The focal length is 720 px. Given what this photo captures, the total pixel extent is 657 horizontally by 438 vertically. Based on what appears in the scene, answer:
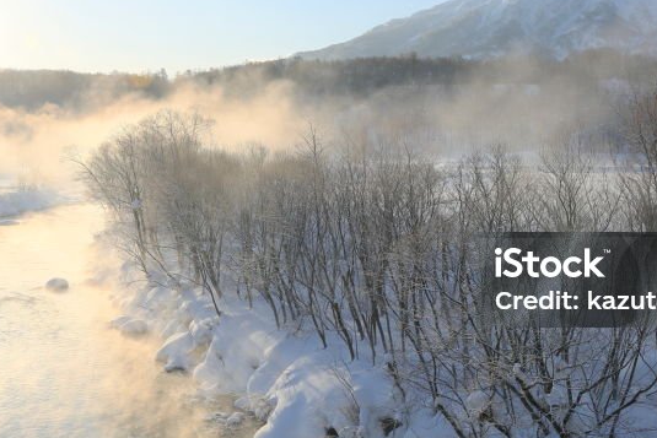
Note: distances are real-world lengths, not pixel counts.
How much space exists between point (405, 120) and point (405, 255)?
52423 mm

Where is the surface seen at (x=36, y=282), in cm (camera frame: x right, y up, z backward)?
(-1439, -305, -3647)

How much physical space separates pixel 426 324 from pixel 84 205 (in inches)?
2380

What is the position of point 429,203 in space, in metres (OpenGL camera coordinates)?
(2.71, 0.45, -19.20)

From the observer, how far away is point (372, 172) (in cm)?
2217

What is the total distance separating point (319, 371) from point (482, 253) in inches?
246

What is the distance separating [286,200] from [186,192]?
498 cm

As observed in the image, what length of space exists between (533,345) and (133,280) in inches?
908

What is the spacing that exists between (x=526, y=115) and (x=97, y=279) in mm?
48431

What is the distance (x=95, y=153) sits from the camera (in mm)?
41458

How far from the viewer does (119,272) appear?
35.6 meters

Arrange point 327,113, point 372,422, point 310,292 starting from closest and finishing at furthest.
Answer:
1. point 372,422
2. point 310,292
3. point 327,113

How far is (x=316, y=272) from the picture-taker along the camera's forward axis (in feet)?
76.0

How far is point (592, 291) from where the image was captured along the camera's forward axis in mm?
14069

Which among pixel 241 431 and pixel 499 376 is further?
pixel 241 431

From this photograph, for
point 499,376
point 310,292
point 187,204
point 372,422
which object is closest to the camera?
point 499,376

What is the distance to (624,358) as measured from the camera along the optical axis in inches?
563

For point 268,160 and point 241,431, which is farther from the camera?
point 268,160

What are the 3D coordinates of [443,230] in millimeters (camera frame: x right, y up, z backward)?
(2714, -237, -16858)

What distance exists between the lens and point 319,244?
23.2 metres

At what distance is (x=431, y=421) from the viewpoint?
17.0 metres

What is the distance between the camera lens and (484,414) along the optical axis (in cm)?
1466

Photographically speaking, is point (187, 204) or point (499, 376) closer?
point (499, 376)
